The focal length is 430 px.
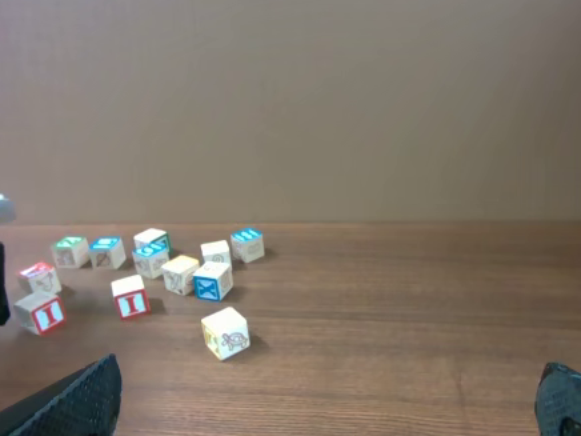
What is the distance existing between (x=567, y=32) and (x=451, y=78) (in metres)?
0.15

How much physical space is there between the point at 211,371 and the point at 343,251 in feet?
0.79

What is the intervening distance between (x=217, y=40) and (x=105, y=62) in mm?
157

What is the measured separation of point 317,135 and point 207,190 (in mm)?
185

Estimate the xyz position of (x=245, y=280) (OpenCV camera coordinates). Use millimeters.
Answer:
(-50, 72, 503)

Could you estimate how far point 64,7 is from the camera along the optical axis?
22.71 inches

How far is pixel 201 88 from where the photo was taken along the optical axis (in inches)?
23.40

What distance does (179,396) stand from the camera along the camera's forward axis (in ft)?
1.14

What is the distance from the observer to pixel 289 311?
1.441 feet

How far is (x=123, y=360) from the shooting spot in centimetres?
39.4

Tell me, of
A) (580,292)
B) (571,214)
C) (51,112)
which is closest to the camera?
(580,292)

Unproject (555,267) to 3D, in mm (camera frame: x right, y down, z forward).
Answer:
(307, 57, 472)

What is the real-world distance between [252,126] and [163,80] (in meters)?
0.13

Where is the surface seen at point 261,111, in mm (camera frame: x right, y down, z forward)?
(-37, -145, 595)

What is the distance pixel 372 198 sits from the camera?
0.62m

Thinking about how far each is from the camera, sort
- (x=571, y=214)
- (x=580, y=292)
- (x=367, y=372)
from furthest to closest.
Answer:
(x=571, y=214) → (x=580, y=292) → (x=367, y=372)

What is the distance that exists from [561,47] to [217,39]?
1.421 feet

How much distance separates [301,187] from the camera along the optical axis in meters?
0.63

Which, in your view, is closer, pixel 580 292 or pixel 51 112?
pixel 580 292

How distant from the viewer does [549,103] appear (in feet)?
1.76

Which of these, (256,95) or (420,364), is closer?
(420,364)

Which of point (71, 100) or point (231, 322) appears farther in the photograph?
point (71, 100)

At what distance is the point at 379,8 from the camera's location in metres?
0.52
